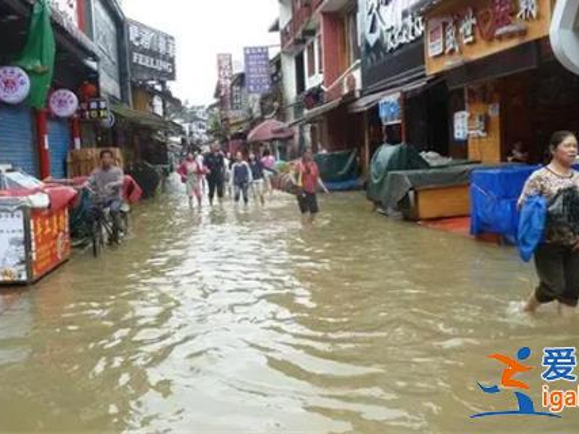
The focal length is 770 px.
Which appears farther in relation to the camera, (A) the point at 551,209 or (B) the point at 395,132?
(B) the point at 395,132

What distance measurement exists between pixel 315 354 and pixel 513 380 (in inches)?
58.8

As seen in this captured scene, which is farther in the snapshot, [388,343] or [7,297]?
[7,297]

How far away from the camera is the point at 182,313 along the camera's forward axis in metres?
7.42

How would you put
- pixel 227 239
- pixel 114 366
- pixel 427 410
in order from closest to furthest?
pixel 427 410 < pixel 114 366 < pixel 227 239

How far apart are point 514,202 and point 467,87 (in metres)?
5.53

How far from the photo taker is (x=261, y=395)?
4.93m

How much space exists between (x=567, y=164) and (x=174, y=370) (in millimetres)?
3466

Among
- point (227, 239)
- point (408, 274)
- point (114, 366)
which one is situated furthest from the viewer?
point (227, 239)

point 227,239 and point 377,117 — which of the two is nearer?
point 227,239

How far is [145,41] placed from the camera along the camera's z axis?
3658 cm

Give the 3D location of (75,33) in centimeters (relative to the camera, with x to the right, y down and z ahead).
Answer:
(-483, -414, 1724)

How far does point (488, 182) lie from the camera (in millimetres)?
11034

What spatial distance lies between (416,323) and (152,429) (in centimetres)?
298

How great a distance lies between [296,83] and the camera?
133 ft

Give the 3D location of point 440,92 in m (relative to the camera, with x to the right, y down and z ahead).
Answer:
(4.00, -3.30, 20.40)

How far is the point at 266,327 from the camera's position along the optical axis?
6.77 m

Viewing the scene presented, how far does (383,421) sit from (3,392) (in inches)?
101

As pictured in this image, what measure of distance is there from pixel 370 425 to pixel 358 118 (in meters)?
25.7

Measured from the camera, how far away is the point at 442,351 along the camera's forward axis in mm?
5757

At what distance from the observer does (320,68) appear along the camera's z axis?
33.3m

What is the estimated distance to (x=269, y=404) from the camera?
4.74 metres

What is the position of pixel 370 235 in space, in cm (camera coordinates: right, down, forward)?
(139, 31, 1308)
